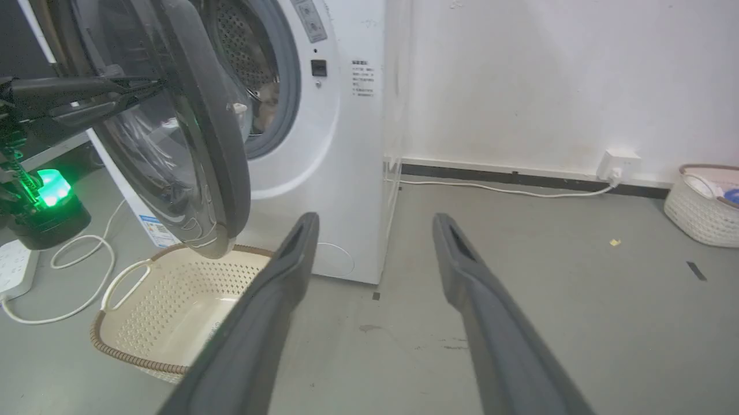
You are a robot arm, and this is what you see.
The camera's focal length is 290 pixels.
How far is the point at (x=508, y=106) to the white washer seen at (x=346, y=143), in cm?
65.4
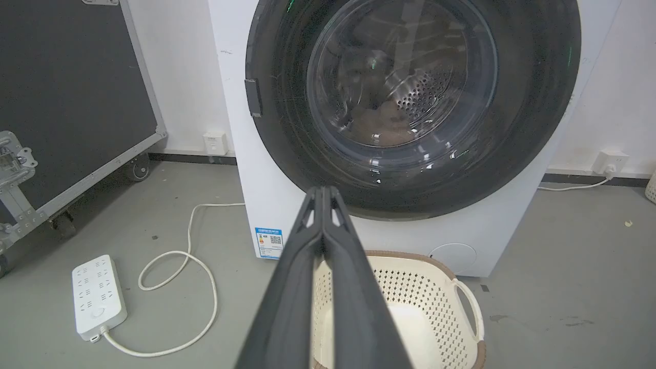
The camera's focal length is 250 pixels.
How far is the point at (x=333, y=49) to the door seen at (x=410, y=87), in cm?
15.2
